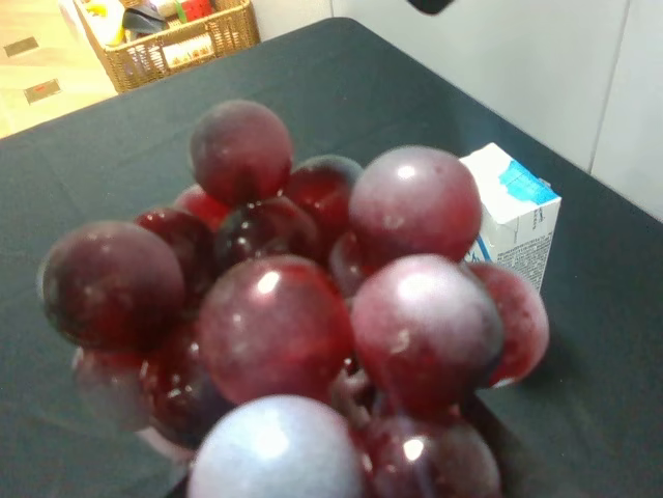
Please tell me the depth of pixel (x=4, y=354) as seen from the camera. 426 millimetres
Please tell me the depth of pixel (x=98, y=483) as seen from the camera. 363 millimetres
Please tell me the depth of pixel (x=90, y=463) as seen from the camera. 371 millimetres
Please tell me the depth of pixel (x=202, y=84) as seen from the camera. 625 millimetres
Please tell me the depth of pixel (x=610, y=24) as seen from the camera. 430 millimetres
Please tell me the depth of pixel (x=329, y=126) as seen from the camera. 570 millimetres
